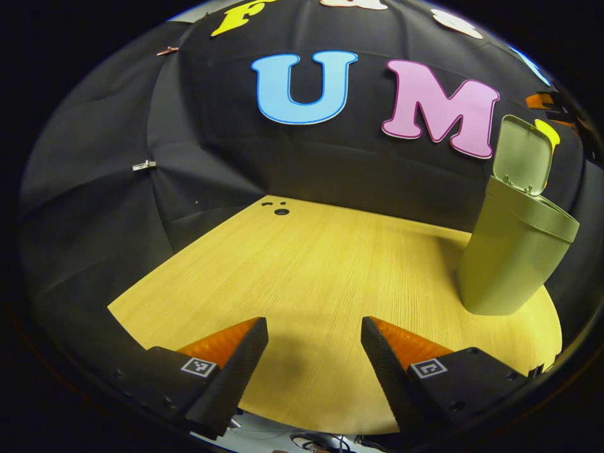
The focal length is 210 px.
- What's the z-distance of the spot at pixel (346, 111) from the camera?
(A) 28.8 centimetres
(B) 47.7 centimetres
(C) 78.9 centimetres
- (B) 47.7 centimetres
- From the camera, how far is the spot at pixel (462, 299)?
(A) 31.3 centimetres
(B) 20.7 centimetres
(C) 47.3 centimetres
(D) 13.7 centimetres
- (A) 31.3 centimetres
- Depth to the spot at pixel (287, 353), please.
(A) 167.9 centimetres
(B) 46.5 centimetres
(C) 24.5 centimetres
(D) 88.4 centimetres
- (C) 24.5 centimetres
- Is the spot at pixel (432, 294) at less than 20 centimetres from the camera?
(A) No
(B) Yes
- (A) No
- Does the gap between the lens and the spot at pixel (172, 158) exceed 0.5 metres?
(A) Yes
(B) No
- (A) Yes
